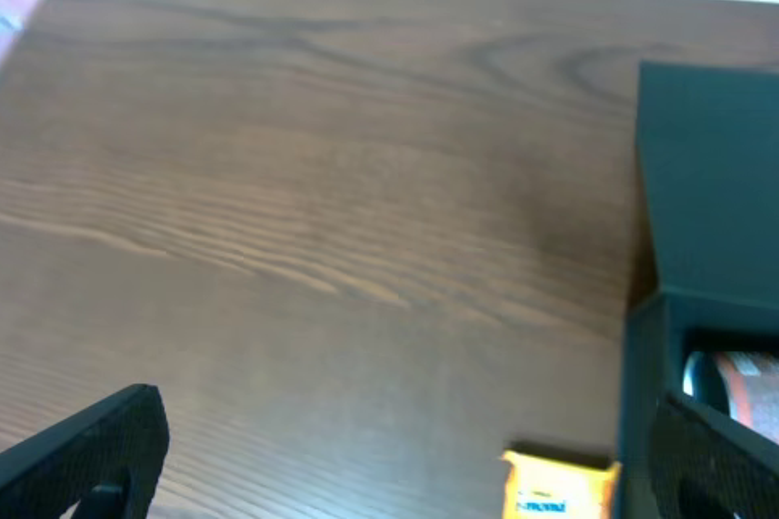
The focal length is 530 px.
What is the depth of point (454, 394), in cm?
39.3
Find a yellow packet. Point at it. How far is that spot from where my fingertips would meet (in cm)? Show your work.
Where the fingertips would meet: pixel (396, 415), depth ≈ 9.5 cm
Yellow packet: pixel (554, 489), depth ≈ 33.8 cm
Ahead = object depth - fingertip depth = 33.8 - 9.5 = 24.3 cm
Right of the fingertips ≈ 10.0 cm
Down from the fingertips ≈ 13.5 cm
Straight-line distance = √(ahead² + right² + down²) = √(24.3² + 10.0² + 13.5²) = 29.5 cm
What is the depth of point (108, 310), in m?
0.452
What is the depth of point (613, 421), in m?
0.372
